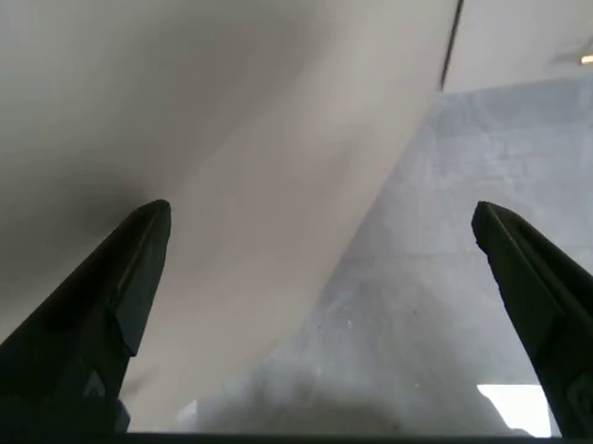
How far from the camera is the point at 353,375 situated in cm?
65.9

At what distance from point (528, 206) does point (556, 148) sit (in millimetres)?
95

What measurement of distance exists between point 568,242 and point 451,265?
0.17 m

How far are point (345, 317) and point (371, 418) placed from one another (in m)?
0.16

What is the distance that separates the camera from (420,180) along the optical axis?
661 millimetres

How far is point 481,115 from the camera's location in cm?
63.5

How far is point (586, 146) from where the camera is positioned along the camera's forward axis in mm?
589

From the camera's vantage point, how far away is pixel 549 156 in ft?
1.98

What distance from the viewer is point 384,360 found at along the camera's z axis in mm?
646

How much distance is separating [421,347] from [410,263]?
132 millimetres

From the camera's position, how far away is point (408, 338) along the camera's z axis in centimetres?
64.0

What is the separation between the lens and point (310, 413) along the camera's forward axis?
2.211 ft

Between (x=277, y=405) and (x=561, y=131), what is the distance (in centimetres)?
63.0

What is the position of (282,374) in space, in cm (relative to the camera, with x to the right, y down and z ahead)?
(-2.5, 26.4, 69.4)

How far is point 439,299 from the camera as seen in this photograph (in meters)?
0.63

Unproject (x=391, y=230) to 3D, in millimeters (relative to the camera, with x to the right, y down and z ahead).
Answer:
(156, 13, 670)

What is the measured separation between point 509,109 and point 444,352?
1.283 ft

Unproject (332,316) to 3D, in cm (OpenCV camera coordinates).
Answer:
(6.1, 16.0, 68.1)
